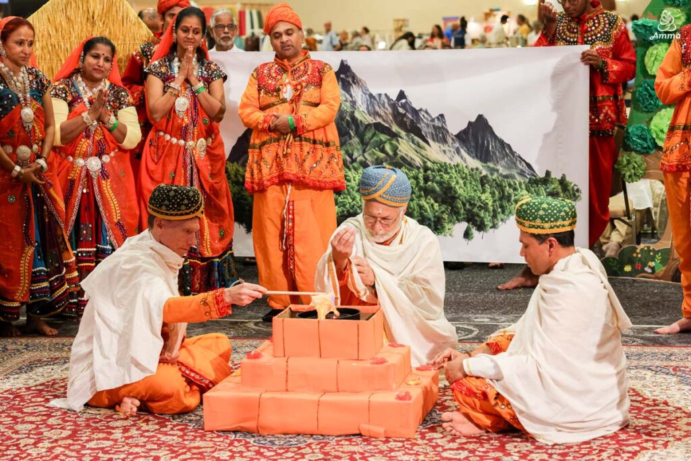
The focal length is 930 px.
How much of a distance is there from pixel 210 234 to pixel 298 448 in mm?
2829

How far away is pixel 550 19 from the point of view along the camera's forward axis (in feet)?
21.4

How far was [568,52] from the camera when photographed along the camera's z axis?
6.34 metres

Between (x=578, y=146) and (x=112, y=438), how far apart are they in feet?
13.3

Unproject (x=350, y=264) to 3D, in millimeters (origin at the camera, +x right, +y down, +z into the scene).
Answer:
(22, 147, 4047)

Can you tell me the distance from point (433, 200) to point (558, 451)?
369 cm

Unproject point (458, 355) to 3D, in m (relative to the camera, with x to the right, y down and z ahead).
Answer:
(0.46, 0.51, 3.77)

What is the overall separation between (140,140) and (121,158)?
295 mm

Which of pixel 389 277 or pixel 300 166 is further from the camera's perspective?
pixel 300 166

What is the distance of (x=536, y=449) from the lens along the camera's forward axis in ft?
10.9

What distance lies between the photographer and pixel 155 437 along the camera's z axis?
352 cm

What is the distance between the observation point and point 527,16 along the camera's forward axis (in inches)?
724

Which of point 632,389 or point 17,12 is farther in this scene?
point 17,12

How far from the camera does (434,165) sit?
6812 millimetres

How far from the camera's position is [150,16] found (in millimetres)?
7168

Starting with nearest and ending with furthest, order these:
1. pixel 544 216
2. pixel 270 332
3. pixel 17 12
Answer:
1. pixel 544 216
2. pixel 270 332
3. pixel 17 12

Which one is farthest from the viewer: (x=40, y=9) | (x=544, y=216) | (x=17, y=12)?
(x=17, y=12)

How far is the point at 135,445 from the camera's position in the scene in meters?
3.43

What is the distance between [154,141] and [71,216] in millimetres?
724

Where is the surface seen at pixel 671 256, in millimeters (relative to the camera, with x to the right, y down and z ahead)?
(2263, 178, 6449)

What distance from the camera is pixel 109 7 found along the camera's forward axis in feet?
20.5

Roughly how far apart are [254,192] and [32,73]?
1.44 meters

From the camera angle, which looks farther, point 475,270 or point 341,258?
point 475,270
